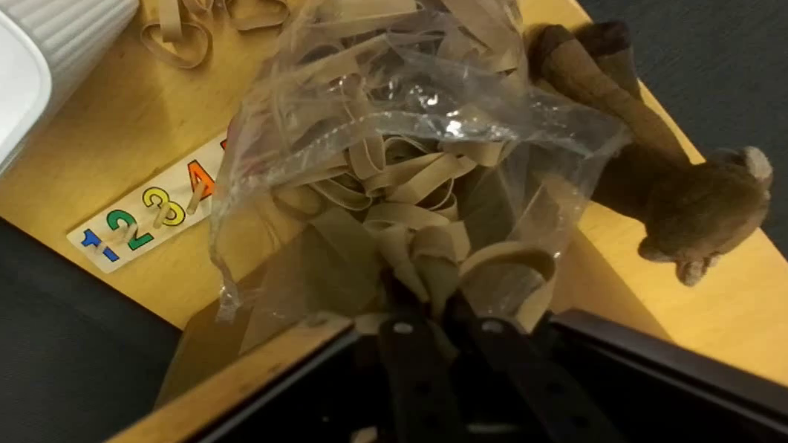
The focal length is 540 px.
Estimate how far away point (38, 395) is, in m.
0.472
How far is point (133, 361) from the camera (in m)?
0.541
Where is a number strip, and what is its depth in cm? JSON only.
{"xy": [148, 212], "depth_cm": 47.7}
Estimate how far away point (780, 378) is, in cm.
55.2
